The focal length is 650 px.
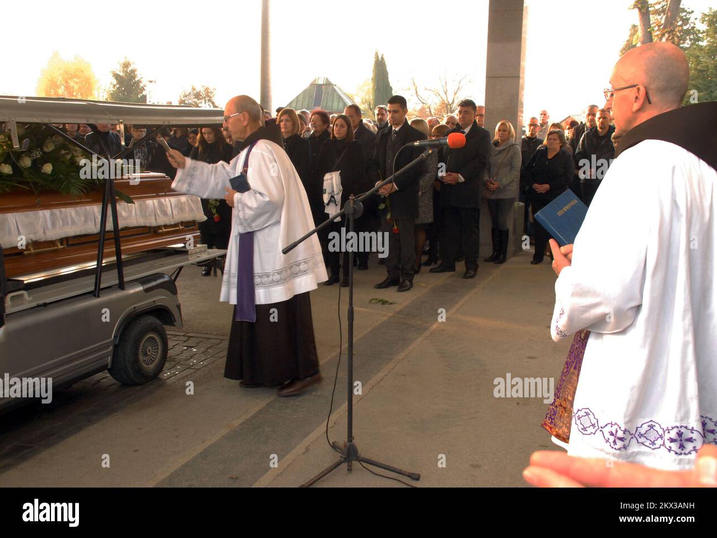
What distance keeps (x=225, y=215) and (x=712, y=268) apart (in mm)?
6987

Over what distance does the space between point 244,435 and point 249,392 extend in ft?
2.50

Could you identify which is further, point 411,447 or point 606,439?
point 411,447

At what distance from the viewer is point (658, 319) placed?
6.66 feet

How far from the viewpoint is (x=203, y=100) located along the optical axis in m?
50.6

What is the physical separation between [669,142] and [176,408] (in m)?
3.68

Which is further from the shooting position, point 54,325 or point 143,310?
point 143,310

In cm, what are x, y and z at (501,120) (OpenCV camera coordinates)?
(227, -235, 1024)

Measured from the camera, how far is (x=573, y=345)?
2.54 meters

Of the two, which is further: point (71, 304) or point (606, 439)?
point (71, 304)

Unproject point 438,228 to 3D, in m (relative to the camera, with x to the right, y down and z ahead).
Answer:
(1.16, -0.59, 9.40)

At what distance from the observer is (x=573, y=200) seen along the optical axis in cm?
281

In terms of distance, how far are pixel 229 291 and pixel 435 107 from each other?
43891 mm

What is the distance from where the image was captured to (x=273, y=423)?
14.3 ft

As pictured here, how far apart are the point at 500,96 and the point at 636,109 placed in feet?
28.4

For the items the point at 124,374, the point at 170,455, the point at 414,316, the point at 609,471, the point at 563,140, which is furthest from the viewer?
the point at 563,140

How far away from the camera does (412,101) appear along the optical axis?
47656 millimetres

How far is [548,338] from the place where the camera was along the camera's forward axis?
6.08 m

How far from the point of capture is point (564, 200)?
280 centimetres

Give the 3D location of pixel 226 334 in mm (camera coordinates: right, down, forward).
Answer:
(-1296, 641, 6352)

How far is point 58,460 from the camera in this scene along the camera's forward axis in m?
3.86

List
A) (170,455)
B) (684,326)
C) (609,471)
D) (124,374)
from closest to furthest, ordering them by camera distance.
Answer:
(609,471), (684,326), (170,455), (124,374)

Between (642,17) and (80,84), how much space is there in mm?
59096
